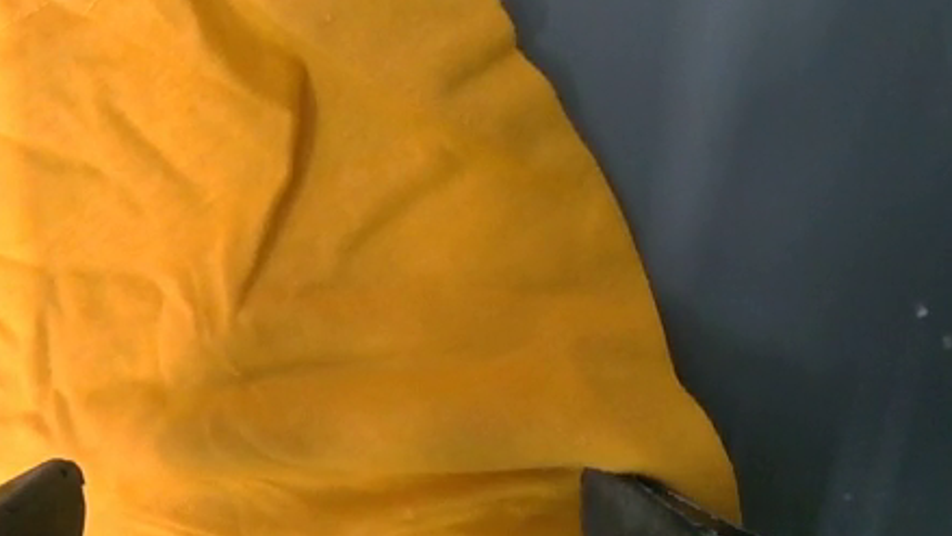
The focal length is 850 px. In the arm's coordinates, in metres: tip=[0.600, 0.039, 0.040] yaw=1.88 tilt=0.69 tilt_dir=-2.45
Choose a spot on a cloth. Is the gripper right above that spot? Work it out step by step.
Cloth: at (176, 168)
Spot straight below the gripper: (352, 458)
Gap right in the image ≈ -0.034 m
Gap up in the image ≈ 0.053 m
Image right, in the arm's axes = (cos(yaw), sin(yaw)) = (cos(1.88), sin(1.88)) = (-0.304, 0.953)
Image up, in the arm's axes = (-sin(yaw), cos(yaw)) = (-0.953, -0.304)
Move = gap right * image right + gap up * image up = -0.034 * (-0.304, 0.953) + 0.053 * (-0.953, -0.304) = (-0.040, -0.049) m
Target = tip + move = (0.600, 0.039) + (-0.040, -0.049) = (0.560, -0.010) m
Distance to move = sqrt((-0.040)^2 + (-0.049)^2) = 0.063 m
Lined up (within 0.02 m)? 0.063 >= 0.02, so no
